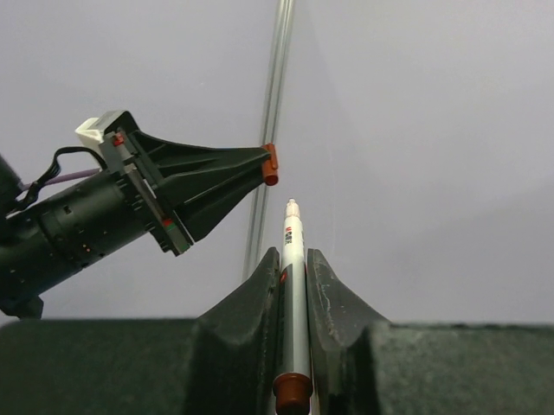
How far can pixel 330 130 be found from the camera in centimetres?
86.2

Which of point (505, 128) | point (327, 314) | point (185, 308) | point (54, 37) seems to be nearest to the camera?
point (327, 314)

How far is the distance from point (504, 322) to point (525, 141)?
332mm

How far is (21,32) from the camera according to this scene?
23.04 inches

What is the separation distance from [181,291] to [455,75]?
73.4 cm

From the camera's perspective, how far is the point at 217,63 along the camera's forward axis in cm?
82.1

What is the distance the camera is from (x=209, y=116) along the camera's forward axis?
837mm

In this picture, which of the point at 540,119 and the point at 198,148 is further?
the point at 540,119

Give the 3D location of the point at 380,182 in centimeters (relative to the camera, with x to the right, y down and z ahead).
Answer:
(22.3, -5.3, 79.6)

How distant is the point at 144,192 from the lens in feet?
0.824

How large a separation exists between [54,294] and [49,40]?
41.1 centimetres

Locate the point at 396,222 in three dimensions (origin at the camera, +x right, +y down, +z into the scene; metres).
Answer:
(0.255, 0.032, 0.781)

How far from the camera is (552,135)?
1.969 ft

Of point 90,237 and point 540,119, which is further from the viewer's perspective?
point 540,119

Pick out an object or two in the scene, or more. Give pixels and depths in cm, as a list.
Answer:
- white marker [293,259]: 14.2 cm

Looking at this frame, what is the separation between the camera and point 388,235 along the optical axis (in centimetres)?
79.4

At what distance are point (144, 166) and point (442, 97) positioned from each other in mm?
627

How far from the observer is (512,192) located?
64.3cm
